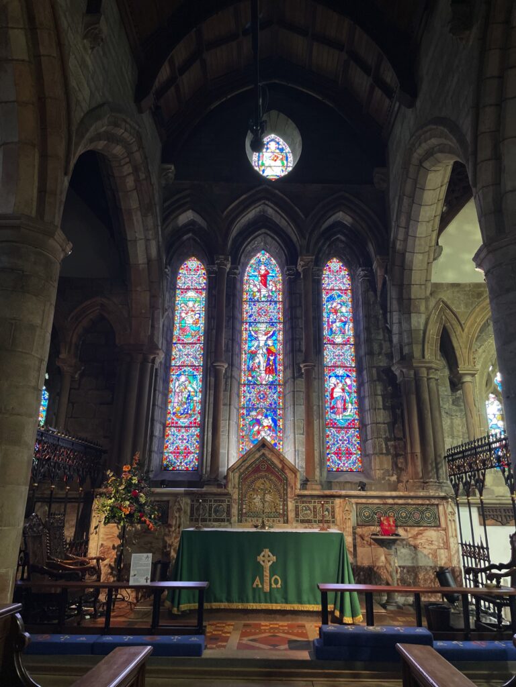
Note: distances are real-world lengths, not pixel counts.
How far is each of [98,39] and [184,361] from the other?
5.38 metres

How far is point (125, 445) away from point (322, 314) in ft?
14.3

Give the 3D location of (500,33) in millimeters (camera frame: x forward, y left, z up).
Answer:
(5250, -2479, 3173)

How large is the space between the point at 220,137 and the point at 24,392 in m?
7.58

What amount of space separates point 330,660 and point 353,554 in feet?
9.53

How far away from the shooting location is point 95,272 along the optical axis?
9.45 metres

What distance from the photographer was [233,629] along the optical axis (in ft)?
17.3

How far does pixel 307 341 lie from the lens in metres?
9.14

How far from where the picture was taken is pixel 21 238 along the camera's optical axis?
4941mm

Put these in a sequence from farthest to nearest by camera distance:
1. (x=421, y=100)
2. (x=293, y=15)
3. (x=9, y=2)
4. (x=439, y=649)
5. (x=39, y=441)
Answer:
(x=293, y=15)
(x=421, y=100)
(x=39, y=441)
(x=9, y=2)
(x=439, y=649)

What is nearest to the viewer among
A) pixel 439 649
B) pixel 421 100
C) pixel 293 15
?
pixel 439 649

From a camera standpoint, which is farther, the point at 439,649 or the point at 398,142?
the point at 398,142

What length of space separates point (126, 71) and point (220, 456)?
6135mm

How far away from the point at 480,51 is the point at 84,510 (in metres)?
7.83

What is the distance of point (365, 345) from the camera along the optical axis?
30.8 feet

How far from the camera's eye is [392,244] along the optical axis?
9.12 meters

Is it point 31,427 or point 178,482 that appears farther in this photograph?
point 178,482

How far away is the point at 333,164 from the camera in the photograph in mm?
10281

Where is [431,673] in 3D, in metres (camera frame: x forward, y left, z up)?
(2.37, -0.80, -1.53)

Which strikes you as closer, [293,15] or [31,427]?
[31,427]

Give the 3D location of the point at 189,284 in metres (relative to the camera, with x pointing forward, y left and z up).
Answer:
(10.20, 1.36, 1.18)

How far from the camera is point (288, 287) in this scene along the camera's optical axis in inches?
392

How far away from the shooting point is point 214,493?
7.14 meters
